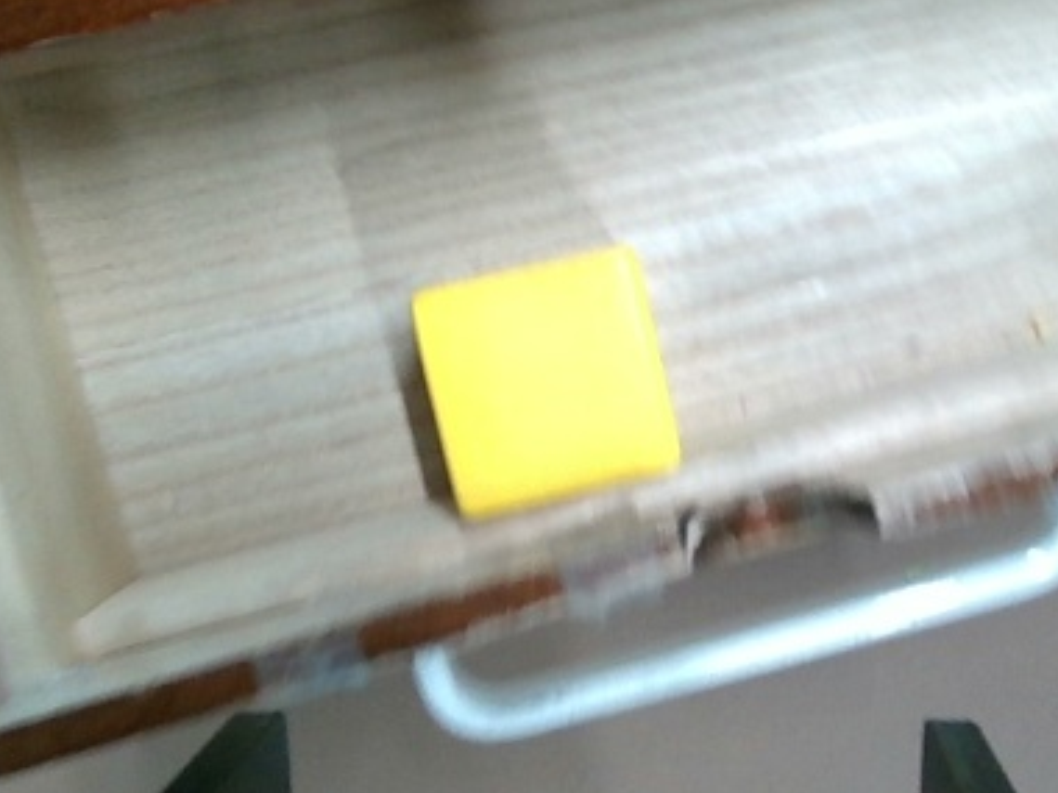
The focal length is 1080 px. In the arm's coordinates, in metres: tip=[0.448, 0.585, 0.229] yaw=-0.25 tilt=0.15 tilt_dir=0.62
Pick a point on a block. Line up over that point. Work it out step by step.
Block: pixel (547, 377)
Where the gripper would land: (589, 517)
Gap right in the picture ≈ -0.011 m
Gap up in the picture ≈ 0.055 m
Picture right, in the arm's axes = (cos(yaw), sin(yaw)) = (cos(-0.25), sin(-0.25)) = (0.969, -0.247)
Picture up, in the arm's axes = (-sin(yaw), cos(yaw)) = (0.247, 0.969)
Move = gap right · picture right + gap up · picture up = -0.011 · (0.969, -0.247) + 0.055 · (0.247, 0.969) = (0.003, 0.056) m
New position = tip + move = (0.448, 0.585) + (0.003, 0.056) = (0.451, 0.641) m
Length of the move = √(0.003² + 0.056²) = 0.056 m
Lined up before moving (within 0.02 m)? 0.056 ≥ 0.02, so no
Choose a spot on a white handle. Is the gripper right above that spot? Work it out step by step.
White handle: pixel (533, 705)
Where the gripper would land: (589, 517)
Gap right in the picture ≈ -0.018 m
Gap up in the picture ≈ -0.035 m
Picture right, in the arm's axes = (cos(yaw), sin(yaw)) = (cos(-0.25), sin(-0.25)) = (0.969, -0.247)
Picture up, in the arm's axes = (-sin(yaw), cos(yaw)) = (0.247, 0.969)
Move = gap right · picture right + gap up · picture up = -0.018 · (0.969, -0.247) + (-0.035) · (0.247, 0.969) = (-0.026, -0.029) m
New position = tip + move = (0.448, 0.585) + (-0.026, -0.029) = (0.422, 0.556) m
Length of the move = √((-0.026)² + (-0.029)²) = 0.039 m
Lined up (within 0.02 m)? 0.039 ≥ 0.02, so no
